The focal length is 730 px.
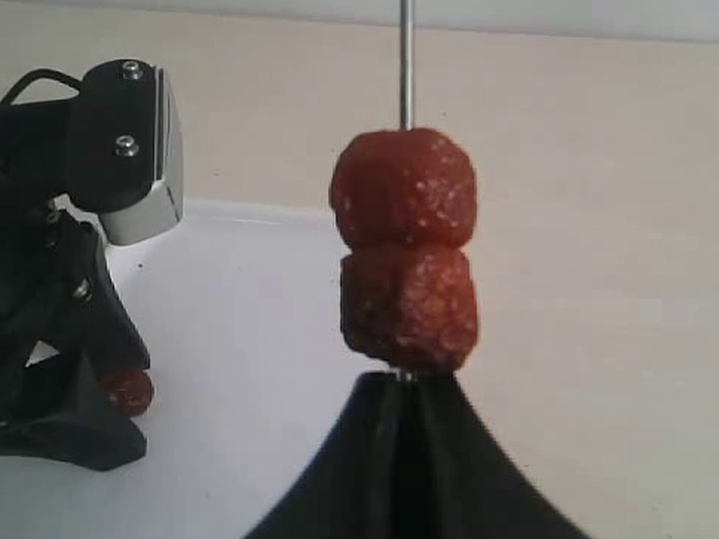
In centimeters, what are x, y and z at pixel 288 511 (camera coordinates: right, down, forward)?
(-0.7, 2.5, 8.0)

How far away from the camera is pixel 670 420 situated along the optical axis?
279mm

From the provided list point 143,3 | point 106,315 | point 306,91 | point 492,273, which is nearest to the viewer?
point 106,315

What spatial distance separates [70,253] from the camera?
0.867 feet

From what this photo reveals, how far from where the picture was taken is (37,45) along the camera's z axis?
606 mm

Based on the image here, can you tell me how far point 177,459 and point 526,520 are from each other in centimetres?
26.1

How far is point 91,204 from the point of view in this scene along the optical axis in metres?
0.21

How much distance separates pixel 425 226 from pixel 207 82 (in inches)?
17.37

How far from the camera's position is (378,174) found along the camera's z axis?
112 mm

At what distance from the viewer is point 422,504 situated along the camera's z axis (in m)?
0.10

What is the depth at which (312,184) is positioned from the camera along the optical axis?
416mm

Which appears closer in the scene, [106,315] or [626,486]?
[626,486]

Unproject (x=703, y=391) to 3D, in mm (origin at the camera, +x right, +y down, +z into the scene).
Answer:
(134, 47, 284)

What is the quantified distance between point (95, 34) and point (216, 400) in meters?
0.39

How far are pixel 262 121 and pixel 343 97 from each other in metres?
0.06

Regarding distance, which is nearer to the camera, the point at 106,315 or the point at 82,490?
the point at 106,315

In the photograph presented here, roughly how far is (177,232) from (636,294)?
0.24 meters

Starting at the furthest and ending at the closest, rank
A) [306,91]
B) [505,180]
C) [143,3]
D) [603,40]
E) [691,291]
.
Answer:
[143,3] > [306,91] > [603,40] > [505,180] > [691,291]

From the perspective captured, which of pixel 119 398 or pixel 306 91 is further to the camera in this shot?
pixel 306 91

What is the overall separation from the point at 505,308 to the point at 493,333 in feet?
0.05

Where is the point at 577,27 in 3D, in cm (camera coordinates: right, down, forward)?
(14.0, -15.6, 45.9)

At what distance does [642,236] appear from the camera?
0.34 meters

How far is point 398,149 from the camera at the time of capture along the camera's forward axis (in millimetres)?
112
